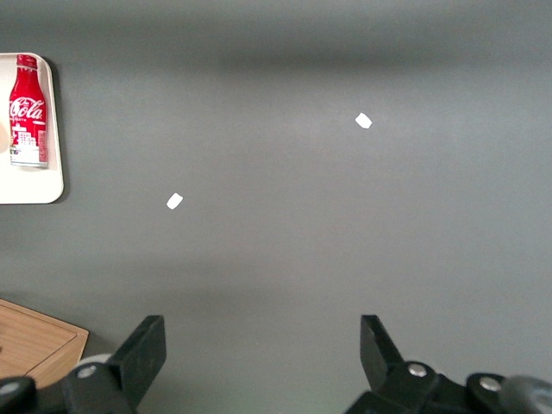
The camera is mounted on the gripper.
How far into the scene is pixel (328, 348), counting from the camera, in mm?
634 mm
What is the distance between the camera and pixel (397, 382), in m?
0.097 m
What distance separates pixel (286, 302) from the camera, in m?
0.617 m
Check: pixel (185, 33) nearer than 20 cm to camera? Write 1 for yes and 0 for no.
0
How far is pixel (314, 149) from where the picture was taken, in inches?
22.8 in
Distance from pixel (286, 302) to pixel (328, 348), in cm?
12.0 cm
